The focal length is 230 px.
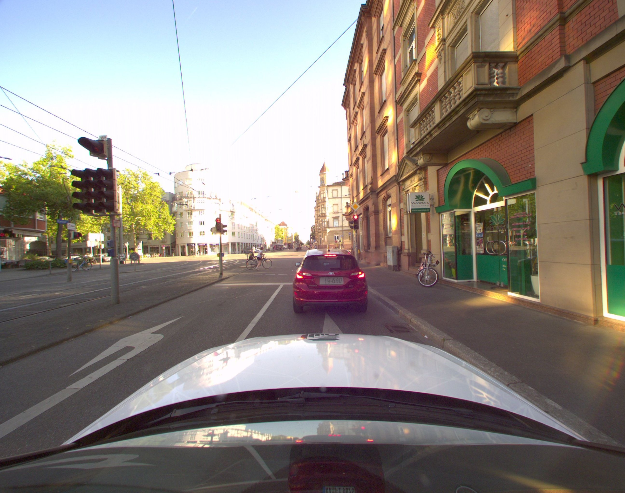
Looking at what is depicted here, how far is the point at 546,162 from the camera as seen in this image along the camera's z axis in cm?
443

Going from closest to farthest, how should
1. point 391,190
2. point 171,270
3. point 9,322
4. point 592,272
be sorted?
point 592,272 → point 9,322 → point 391,190 → point 171,270

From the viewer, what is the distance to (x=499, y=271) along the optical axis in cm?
642

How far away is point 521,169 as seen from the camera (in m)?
4.97

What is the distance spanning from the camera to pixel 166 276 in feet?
41.9

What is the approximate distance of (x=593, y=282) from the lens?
3.84m

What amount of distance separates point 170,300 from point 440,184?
9.26m

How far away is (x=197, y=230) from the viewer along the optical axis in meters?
63.2

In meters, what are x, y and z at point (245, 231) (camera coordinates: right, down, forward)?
(-24.35, -4.70, 79.50)

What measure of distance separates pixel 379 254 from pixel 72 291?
14.6 metres

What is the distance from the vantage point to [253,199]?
1994 cm

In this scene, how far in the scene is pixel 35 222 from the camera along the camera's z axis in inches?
988

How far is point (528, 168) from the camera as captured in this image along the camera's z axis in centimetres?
479

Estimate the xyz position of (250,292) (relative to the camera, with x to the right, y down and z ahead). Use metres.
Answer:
(-2.29, 1.59, 8.02)

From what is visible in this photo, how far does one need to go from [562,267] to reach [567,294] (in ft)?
1.55

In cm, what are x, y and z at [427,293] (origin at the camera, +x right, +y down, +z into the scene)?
(316, 136, 670)

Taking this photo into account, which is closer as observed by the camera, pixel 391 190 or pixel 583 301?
pixel 583 301

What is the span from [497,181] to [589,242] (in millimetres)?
2094

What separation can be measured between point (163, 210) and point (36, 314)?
65.7 metres

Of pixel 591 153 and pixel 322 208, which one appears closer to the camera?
pixel 591 153

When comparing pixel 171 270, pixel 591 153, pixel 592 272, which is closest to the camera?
pixel 591 153

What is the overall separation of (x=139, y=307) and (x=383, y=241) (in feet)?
40.2

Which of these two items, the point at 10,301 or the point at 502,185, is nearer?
the point at 502,185
